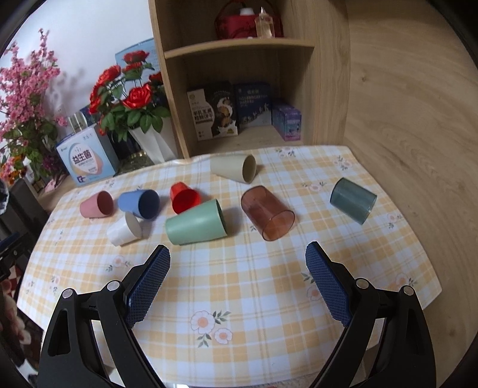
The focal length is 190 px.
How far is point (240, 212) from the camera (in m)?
0.392
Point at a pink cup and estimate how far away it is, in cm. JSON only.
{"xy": [100, 205], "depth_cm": 40.2}
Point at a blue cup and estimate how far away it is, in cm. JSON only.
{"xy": [140, 202], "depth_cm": 38.0}
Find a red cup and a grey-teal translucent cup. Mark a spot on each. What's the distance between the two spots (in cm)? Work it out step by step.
Red cup: at (185, 198), depth ≈ 39.2 cm
Grey-teal translucent cup: at (349, 197), depth ≈ 31.9 cm
Difference across the image ≈ 33.7 cm
Depth difference = 39.2 − 31.9 = 7.3 cm
Straight-line distance = √(difference across the image² + depth difference²) = √(33.7² + 7.3²) = 34.5 cm
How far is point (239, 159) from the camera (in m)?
0.425
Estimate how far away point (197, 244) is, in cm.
34.4
